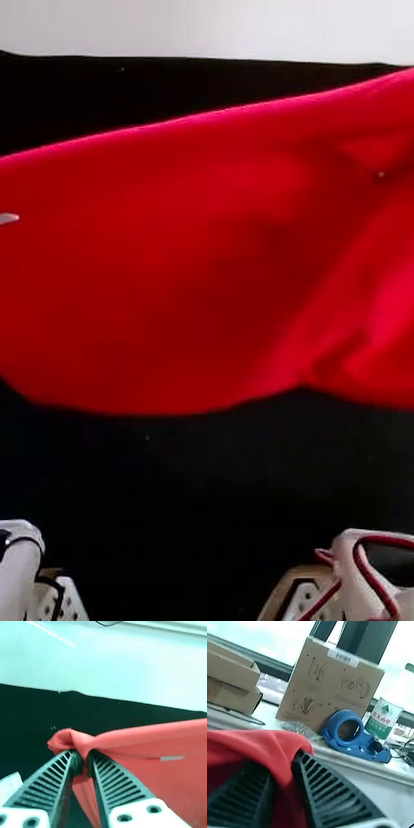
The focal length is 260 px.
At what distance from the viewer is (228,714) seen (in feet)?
1.715

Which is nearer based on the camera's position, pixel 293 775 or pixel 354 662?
pixel 293 775

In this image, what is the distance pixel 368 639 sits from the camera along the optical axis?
72.7 cm

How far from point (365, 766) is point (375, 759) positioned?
0.042 m

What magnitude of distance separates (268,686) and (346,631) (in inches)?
11.68

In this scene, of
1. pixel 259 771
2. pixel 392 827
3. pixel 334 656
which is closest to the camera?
pixel 392 827

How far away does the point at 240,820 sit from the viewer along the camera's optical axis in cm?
8.6

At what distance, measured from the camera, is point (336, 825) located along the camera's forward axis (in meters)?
0.083

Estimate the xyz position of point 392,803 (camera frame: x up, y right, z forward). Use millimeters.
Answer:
(-196, 203, 678)

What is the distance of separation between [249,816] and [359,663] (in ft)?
1.883

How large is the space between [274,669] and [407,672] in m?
0.404

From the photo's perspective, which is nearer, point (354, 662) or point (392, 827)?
point (392, 827)

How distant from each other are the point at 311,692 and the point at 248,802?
21.17 inches

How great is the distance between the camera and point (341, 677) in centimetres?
62.0

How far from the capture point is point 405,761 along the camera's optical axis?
74.9 cm

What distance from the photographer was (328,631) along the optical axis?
797 millimetres

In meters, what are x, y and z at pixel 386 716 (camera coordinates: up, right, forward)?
(0.022, 0.205, 0.715)

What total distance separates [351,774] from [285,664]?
0.431m

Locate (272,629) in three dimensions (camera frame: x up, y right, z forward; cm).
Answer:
(31.5, -12.6, 84.7)

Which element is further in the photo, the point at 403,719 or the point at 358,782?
the point at 403,719

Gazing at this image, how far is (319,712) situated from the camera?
0.641 metres

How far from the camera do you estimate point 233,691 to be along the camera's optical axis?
0.530 m

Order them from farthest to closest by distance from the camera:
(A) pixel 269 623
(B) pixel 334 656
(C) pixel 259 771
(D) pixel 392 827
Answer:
(A) pixel 269 623, (B) pixel 334 656, (C) pixel 259 771, (D) pixel 392 827
